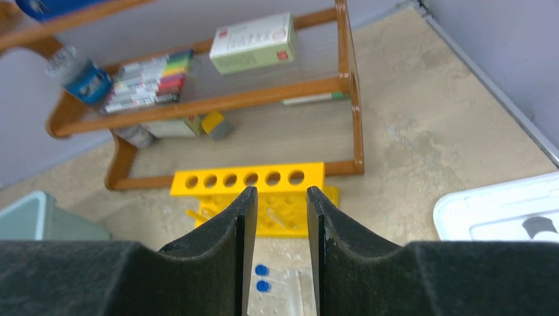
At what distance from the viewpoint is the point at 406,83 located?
1.585 ft

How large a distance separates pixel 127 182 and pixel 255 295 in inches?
13.40

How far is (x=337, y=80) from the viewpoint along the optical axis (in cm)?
32.9

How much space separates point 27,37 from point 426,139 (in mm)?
551

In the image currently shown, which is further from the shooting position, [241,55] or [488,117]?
[488,117]

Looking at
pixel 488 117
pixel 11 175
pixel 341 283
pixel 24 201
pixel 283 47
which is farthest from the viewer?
pixel 11 175

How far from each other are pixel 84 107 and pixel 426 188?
565mm

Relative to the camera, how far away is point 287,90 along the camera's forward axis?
34.5cm

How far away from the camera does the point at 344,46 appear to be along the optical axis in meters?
0.328

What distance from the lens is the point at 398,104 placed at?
18.47 inches

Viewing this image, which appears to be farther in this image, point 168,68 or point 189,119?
point 189,119

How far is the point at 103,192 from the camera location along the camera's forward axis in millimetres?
605

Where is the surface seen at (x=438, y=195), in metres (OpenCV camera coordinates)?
(0.215, 0.050, 0.381)

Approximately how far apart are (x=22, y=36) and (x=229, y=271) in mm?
460

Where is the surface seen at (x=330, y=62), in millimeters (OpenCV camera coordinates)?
(63, -117, 355)

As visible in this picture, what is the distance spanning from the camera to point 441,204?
0.362 meters

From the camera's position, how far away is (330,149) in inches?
18.51

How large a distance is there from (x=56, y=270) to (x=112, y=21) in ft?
1.996

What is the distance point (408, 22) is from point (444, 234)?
0.410m

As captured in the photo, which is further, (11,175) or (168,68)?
(11,175)

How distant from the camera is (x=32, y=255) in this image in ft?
0.112

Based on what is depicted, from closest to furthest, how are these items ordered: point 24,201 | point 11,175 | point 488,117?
point 488,117 → point 24,201 → point 11,175

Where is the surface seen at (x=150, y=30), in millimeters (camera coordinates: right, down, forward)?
(-241, -237, 537)
